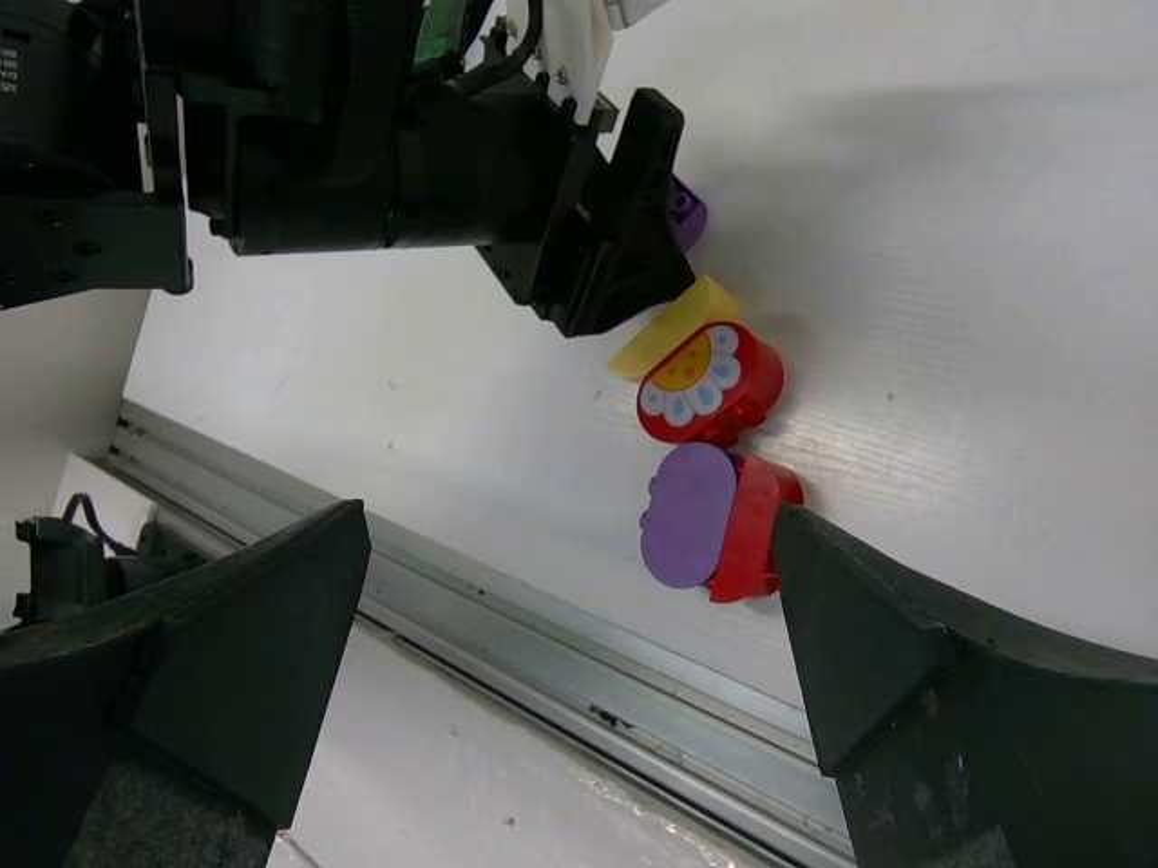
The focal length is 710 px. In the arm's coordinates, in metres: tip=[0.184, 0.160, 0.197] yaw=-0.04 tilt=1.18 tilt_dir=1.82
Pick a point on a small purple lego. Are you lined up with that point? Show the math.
Small purple lego: at (690, 212)
Spot straight below the gripper: (835, 552)
Gap right in the picture ≈ -0.048 m
Gap up in the picture ≈ 0.160 m
Picture right, in the arm's axes = (cos(yaw), sin(yaw)) = (cos(-0.04), sin(-0.04)) = (0.999, -0.040)
Picture up, in the arm's axes = (-sin(yaw), cos(yaw)) = (0.040, 0.999)
Move = gap right * picture right + gap up * picture up = -0.048 * (0.999, -0.040) + 0.160 * (0.040, 0.999) = (-0.042, 0.162) m
Goal = tip + move = (0.184, 0.160) + (-0.042, 0.162) = (0.142, 0.322) m
Distance to move = sqrt((-0.042)^2 + 0.162^2) = 0.167 m
Lined up (within 0.02 m)? 0.167 >= 0.02, so no
